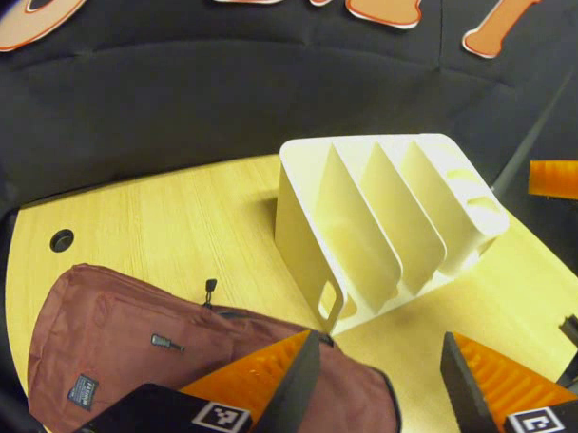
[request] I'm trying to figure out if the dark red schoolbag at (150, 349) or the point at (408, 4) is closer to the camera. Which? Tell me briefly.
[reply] The dark red schoolbag at (150, 349) is nearer.
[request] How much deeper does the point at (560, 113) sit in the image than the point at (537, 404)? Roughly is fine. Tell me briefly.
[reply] Roughly 57 cm.
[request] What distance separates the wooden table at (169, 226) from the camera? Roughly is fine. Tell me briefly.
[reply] Roughly 51 cm from the viewpoint.
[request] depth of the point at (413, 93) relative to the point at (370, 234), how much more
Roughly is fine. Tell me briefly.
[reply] About 22 cm further away.
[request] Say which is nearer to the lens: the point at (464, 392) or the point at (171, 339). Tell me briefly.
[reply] Should be the point at (464, 392).
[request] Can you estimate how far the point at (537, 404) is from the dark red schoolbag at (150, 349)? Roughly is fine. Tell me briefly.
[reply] Around 34 cm.
